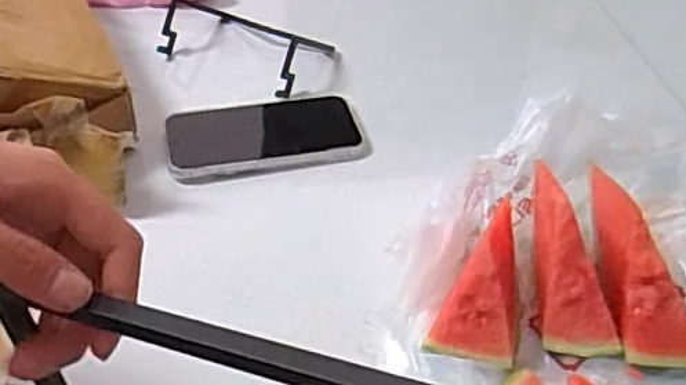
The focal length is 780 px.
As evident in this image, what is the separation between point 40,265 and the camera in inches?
11.45

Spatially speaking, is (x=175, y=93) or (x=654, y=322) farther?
(x=175, y=93)

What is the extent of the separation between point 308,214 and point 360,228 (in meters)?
0.042

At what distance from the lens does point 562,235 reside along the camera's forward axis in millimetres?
475

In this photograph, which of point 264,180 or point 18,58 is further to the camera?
point 264,180

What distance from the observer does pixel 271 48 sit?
0.793m

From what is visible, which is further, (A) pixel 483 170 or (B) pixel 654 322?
(A) pixel 483 170

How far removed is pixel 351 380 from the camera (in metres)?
0.263

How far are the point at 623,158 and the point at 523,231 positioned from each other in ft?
0.386

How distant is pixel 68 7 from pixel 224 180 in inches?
8.26

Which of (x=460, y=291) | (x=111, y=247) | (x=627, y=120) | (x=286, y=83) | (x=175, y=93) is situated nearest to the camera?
(x=111, y=247)

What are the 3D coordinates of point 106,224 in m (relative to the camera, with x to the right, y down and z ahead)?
(-0.095, 0.013, 0.307)

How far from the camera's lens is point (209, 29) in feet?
2.632

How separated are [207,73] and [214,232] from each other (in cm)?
25.5

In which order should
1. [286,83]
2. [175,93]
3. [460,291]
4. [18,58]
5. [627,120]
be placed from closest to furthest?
[460,291] → [18,58] → [627,120] → [286,83] → [175,93]

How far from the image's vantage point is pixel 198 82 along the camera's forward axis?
2.622 ft

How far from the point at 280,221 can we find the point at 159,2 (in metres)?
0.349

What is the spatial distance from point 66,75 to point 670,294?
0.435m

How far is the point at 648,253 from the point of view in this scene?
480 millimetres

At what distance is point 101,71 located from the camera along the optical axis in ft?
1.963

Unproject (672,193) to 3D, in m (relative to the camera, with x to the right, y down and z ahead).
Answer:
(0.252, 0.000, 0.632)

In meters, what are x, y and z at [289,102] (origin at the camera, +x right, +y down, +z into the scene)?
(-0.048, -0.080, 0.691)

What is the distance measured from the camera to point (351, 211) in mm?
615
